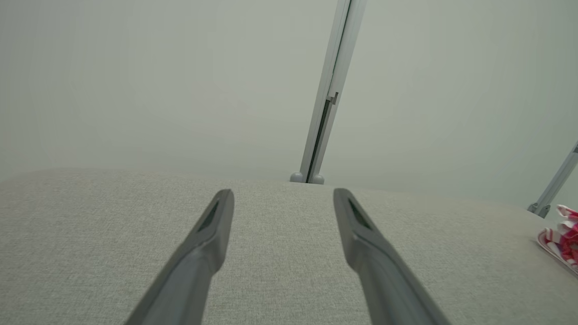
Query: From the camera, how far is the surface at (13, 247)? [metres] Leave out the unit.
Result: 0.229
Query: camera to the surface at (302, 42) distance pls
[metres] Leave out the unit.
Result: 0.679
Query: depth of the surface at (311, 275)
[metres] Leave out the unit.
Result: 0.258
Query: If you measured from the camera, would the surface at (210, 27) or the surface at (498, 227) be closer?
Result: surface at (498, 227)
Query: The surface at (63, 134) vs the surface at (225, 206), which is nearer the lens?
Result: surface at (225, 206)
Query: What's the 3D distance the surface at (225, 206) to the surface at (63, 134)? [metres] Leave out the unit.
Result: 0.833
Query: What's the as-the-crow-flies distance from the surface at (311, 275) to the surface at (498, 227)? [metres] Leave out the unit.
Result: 0.418
